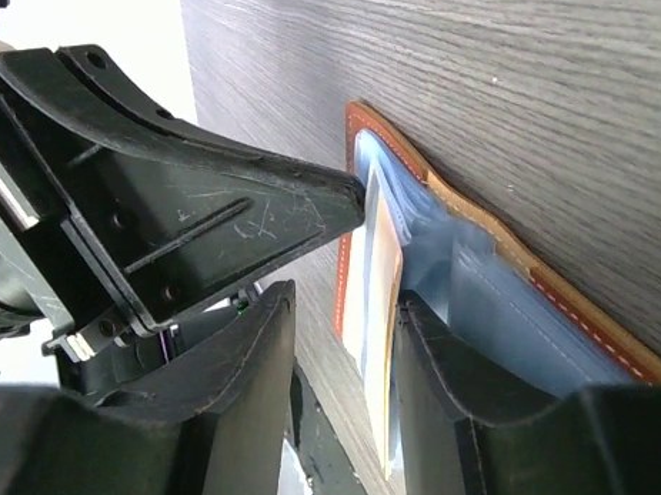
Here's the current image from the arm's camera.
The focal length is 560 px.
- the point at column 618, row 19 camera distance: 85 millimetres.
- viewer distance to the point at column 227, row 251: 187 millimetres.
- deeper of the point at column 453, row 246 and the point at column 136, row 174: The point at column 136, row 174.
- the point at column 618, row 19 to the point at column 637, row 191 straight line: 28 millimetres.
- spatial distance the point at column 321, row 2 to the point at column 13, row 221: 127 millimetres.
